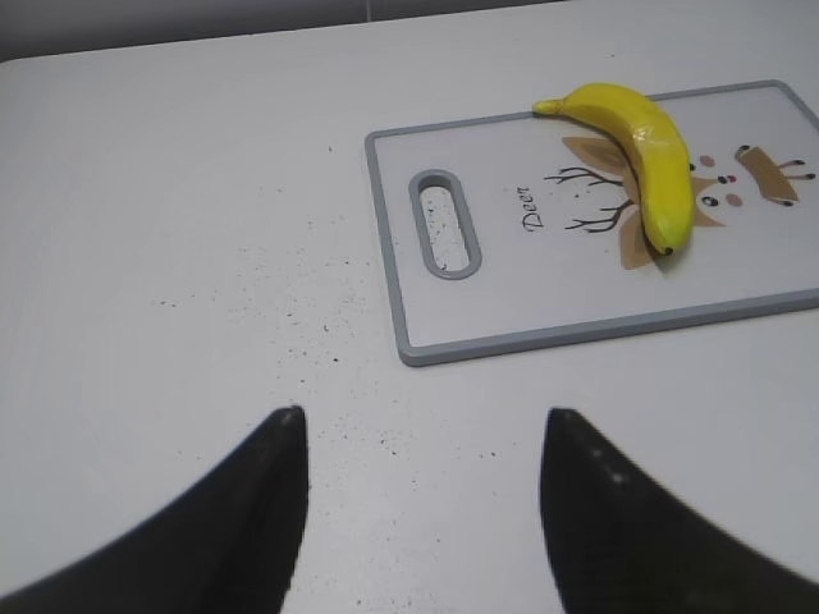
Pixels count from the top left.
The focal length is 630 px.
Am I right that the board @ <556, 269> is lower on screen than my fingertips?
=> nope
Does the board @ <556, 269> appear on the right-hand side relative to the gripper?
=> yep
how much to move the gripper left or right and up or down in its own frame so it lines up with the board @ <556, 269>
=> 3.7in to the right, then 2.6in down
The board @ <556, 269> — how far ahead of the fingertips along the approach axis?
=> 12.3in
